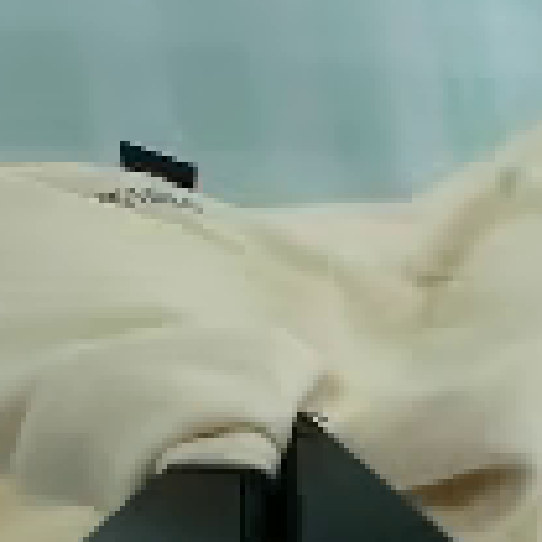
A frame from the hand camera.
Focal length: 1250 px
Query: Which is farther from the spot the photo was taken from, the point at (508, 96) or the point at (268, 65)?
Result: point at (508, 96)
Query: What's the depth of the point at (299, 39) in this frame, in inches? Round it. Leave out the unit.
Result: 19
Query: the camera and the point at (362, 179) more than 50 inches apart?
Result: no
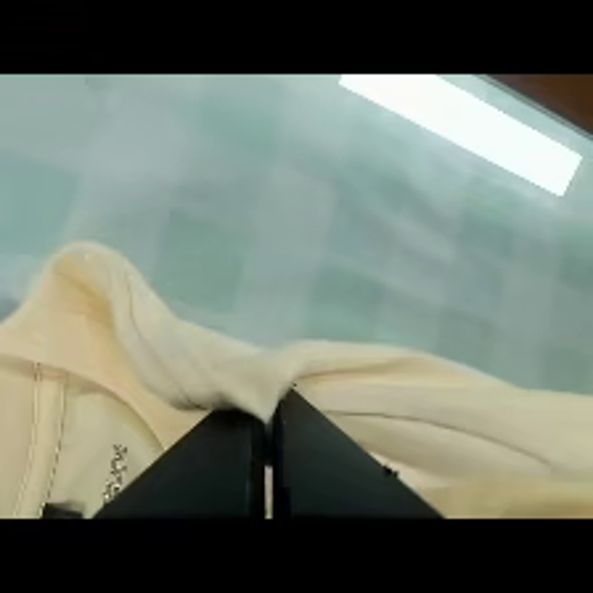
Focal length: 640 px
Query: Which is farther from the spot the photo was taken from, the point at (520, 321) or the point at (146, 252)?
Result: point at (520, 321)
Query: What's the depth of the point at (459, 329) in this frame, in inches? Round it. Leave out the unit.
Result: 13
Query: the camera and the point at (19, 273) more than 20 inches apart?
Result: no
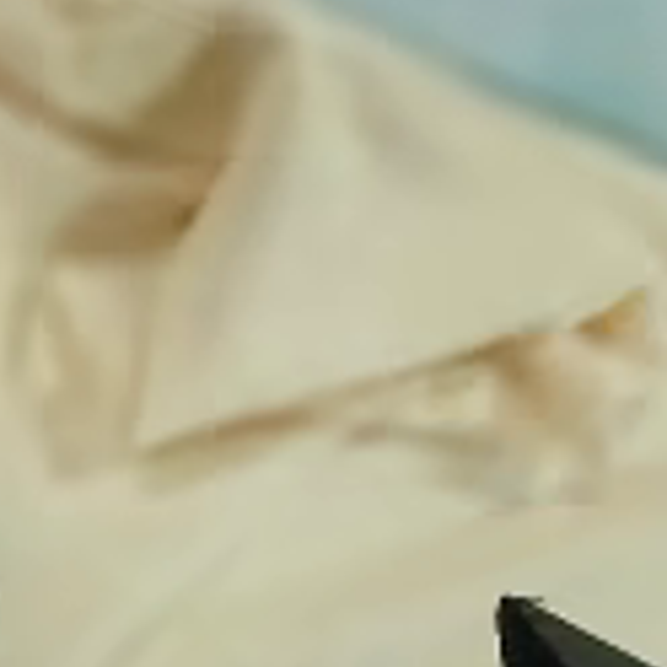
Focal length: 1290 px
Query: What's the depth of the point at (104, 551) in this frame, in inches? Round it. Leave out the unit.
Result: 12
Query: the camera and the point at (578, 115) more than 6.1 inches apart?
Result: yes
